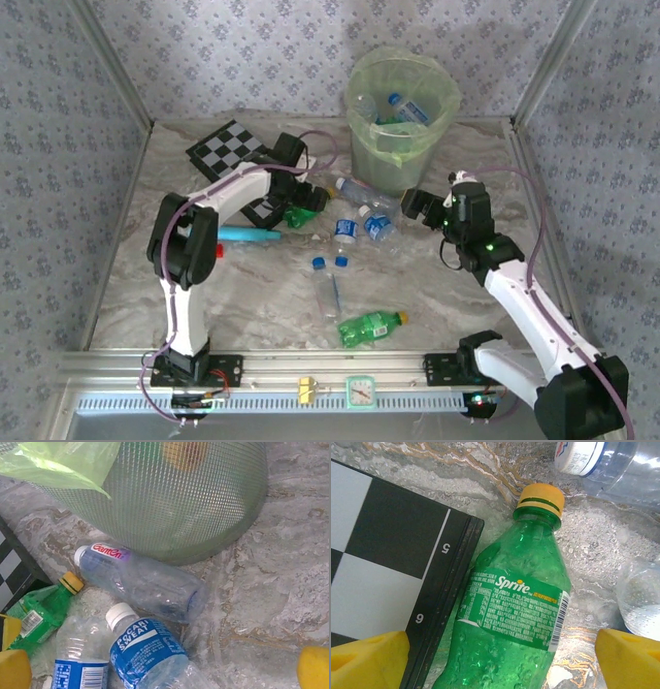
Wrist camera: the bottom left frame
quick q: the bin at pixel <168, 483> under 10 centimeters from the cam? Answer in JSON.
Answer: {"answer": false}
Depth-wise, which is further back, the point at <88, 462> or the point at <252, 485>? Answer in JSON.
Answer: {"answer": "point at <252, 485>"}
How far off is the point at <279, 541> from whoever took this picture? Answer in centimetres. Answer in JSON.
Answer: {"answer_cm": 28.7}
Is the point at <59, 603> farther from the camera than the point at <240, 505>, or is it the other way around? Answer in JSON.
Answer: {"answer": "point at <59, 603>"}
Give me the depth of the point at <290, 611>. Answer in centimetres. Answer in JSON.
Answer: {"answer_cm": 25.7}
